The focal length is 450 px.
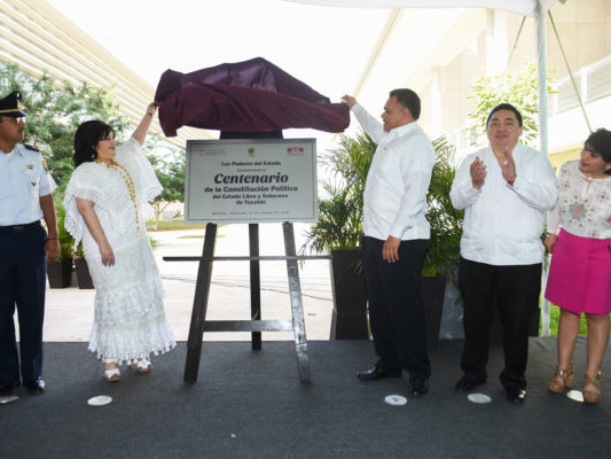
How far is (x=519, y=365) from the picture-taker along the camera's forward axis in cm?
256

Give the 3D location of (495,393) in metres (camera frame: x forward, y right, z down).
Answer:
(2.66, 1.10, 0.94)

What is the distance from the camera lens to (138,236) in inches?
112

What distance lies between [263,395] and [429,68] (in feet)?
59.3

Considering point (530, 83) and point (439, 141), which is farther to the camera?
point (530, 83)

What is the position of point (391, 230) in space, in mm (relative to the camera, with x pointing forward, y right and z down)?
(2510, 470, 3)

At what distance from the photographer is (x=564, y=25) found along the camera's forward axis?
47.4ft

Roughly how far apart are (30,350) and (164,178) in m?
20.0

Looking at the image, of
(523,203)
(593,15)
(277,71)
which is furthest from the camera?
(593,15)

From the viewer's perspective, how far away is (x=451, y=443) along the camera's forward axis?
2102 millimetres

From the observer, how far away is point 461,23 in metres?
13.3

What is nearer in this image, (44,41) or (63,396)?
(63,396)

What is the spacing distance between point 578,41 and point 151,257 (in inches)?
633

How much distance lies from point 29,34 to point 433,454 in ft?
117

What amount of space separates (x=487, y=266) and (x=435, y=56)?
16048mm

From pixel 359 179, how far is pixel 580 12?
14.7 meters

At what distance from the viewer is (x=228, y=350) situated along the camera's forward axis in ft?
11.5

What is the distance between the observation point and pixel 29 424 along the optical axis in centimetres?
227

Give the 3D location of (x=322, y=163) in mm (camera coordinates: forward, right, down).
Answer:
(4148, 155, -600)

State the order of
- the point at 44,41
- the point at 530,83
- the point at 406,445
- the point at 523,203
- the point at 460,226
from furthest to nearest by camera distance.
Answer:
the point at 44,41 → the point at 530,83 → the point at 460,226 → the point at 523,203 → the point at 406,445

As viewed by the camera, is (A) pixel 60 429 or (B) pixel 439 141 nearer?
(A) pixel 60 429

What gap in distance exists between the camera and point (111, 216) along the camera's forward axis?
2.75m

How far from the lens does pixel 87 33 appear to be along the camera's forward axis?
1390 inches
